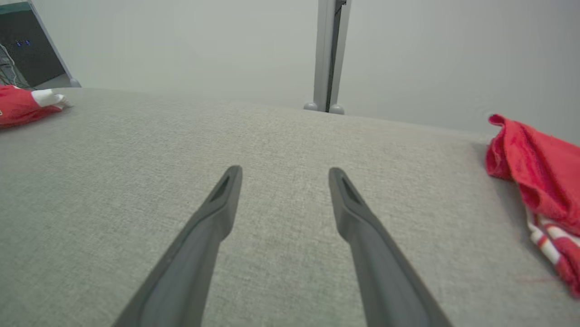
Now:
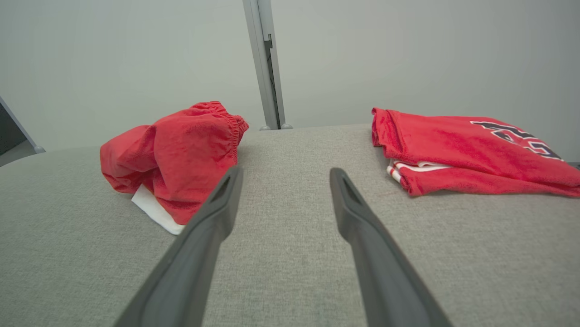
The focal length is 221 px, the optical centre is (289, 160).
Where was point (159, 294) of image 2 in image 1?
on the gripper
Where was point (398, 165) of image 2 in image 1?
[551, 231]
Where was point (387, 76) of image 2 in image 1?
[486, 70]
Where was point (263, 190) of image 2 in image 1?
[319, 217]
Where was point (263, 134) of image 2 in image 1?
[318, 118]
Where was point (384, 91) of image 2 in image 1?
[476, 88]
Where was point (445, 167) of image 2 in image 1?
out of view
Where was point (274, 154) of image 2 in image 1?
[335, 154]
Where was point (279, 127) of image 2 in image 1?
[327, 107]
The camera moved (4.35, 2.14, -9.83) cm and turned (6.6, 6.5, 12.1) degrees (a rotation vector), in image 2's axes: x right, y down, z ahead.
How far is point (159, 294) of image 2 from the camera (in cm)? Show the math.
Same point in image 1: it moves with the camera, so can't triangulate
Estimated depth ≈ 5.4 cm
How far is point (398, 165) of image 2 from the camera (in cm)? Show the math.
Same point in image 1: (551, 231)
Lens distortion: too large to triangulate
Estimated depth ≈ 25.0 cm
